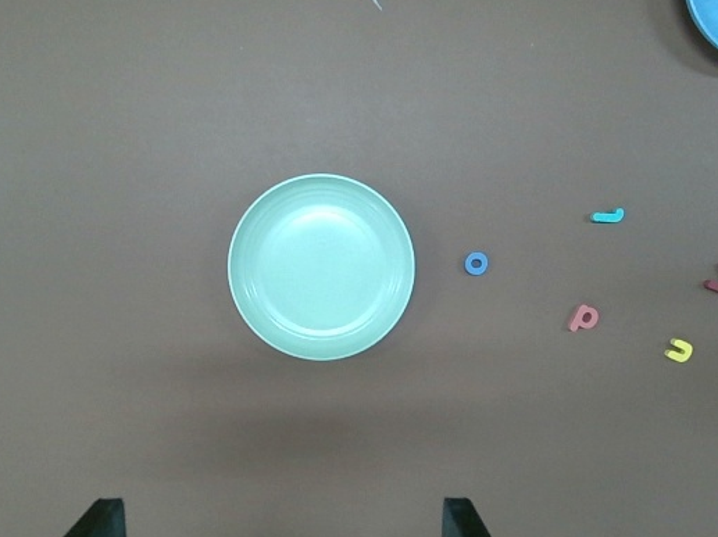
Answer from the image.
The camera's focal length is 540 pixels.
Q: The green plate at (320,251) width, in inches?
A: 7.7 in
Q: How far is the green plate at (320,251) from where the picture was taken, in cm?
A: 58.2 cm
